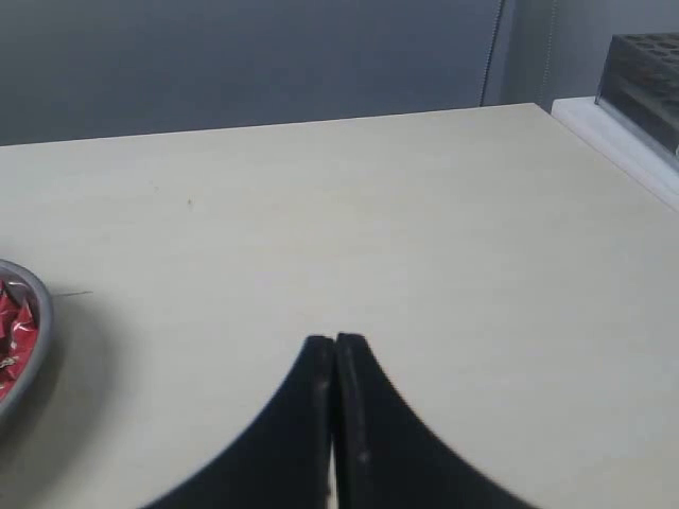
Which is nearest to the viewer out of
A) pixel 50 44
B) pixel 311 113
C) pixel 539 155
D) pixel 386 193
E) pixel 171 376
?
pixel 171 376

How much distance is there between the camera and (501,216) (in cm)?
47.9

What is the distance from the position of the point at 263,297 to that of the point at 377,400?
0.321m

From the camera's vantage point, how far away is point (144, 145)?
2.047 ft

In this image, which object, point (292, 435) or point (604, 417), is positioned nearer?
point (292, 435)

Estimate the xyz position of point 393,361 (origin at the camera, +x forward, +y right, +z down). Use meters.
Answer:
(0.346, 0.036, 0.085)

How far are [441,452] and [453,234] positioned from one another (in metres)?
0.397

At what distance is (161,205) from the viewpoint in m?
0.513

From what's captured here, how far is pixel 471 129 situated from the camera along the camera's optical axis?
2.077 ft

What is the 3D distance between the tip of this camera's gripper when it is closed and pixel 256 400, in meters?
0.222

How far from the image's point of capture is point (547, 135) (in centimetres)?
61.6

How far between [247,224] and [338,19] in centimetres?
49.7

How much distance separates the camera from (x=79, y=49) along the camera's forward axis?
0.770 m

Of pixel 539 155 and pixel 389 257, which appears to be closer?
pixel 389 257

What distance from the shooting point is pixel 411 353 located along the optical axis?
1.151ft

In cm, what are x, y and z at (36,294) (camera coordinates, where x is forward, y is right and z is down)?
(35.5, -20.2, 4.2)

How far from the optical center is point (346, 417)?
8.3 centimetres

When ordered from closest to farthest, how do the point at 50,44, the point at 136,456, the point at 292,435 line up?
the point at 292,435 → the point at 136,456 → the point at 50,44

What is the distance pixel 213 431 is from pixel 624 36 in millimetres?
592

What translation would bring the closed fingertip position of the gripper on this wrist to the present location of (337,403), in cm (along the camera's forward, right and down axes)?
(-3.0, 0.1, -0.2)

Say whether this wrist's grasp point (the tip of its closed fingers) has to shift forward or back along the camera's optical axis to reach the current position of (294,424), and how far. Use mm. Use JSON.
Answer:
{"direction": "back", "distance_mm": 41}

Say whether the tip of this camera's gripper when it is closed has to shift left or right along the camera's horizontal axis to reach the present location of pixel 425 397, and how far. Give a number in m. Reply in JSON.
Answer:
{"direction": "right", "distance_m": 0.055}

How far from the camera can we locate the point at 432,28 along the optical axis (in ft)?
2.920

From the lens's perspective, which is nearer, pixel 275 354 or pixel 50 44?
pixel 275 354

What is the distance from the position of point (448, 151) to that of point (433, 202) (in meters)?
0.111

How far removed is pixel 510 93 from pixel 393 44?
271 mm

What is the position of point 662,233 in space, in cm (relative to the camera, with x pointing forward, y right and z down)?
(45.1, 27.8, 0.2)
